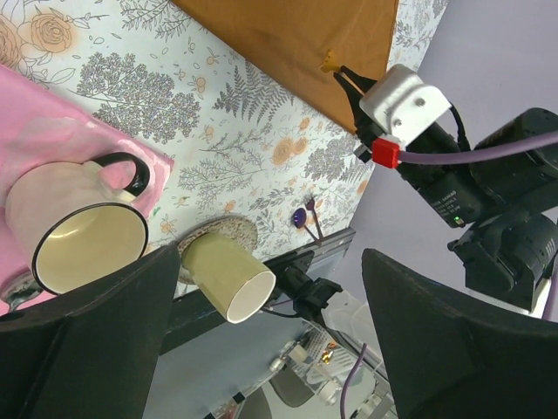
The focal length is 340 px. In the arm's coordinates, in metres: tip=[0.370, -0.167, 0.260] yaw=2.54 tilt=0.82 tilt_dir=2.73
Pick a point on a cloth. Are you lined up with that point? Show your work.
Cloth: at (44, 128)
Going straight down, the gripper lands at: (67, 105)
Error right in the image ≈ -0.022 m
Error up in the image ≈ -0.013 m
Image right, in the arm's axes = (cos(yaw), sin(yaw)) = (cos(2.54), sin(2.54)) = (-0.824, 0.566)
Image up, in the arm's axes = (-sin(yaw), cos(yaw)) = (-0.566, -0.824)
Move = error right × image right + error up × image up = -0.022 × (-0.824, 0.566) + (-0.013) × (-0.566, -0.824) = (0.025, -0.002) m
Target = tip + move = (0.370, -0.167) + (0.025, -0.002) = (0.395, -0.169) m
Distance to move = √(0.025² + (-0.002)²) = 0.025 m
Lined up (within 0.02 m)? 0.025 ≥ 0.02, so no
